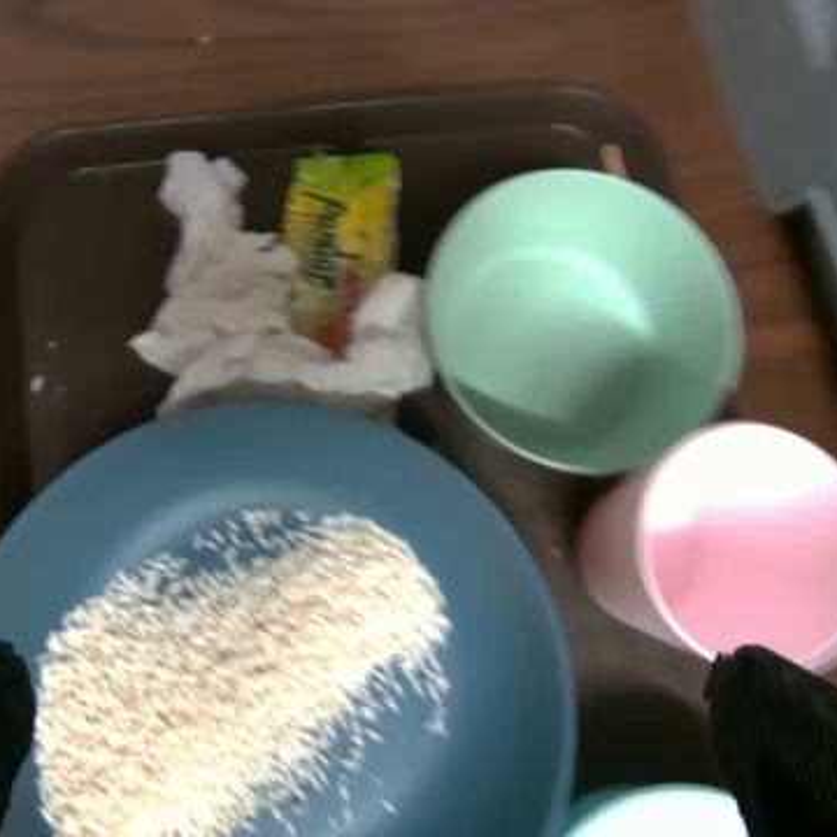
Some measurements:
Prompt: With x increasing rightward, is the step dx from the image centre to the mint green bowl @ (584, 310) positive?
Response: yes

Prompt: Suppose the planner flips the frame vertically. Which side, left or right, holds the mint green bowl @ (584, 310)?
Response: right

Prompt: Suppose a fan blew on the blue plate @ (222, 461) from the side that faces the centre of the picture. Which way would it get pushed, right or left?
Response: left

